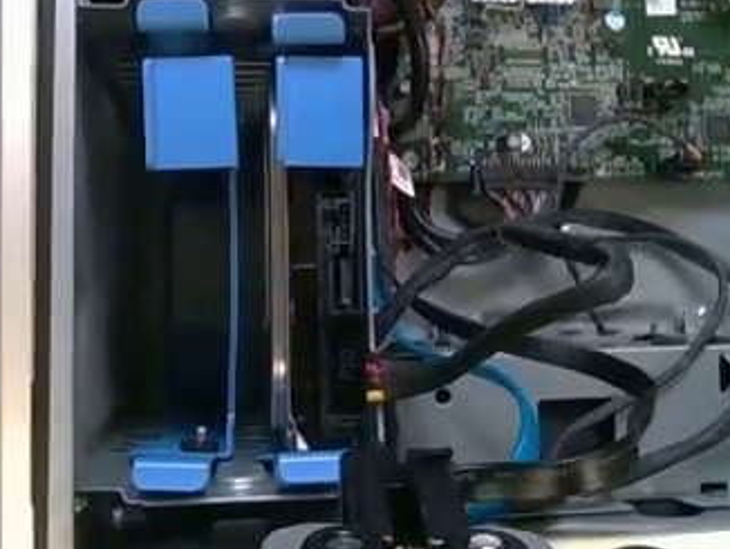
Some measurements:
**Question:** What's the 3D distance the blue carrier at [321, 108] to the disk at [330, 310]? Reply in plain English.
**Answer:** In the real scene, the blue carrier at [321, 108] and the disk at [330, 310] are separated by 4.7 centimeters, point to point.

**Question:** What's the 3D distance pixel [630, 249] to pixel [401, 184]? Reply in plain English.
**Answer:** In the real scene, pixel [630, 249] and pixel [401, 184] are separated by 12.2 centimeters, point to point.

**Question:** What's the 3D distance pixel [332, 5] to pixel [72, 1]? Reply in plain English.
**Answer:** In the real scene, pixel [332, 5] and pixel [72, 1] are separated by 6.0 centimeters, point to point.

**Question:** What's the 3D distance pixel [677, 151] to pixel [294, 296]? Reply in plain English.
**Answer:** In the real scene, pixel [677, 151] and pixel [294, 296] are separated by 20.9 centimeters, point to point.

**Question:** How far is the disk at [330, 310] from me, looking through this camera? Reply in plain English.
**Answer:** The z-distance from the camera to the disk at [330, 310] is 20.5 centimeters.

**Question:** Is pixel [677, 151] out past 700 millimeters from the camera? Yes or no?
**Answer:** No.

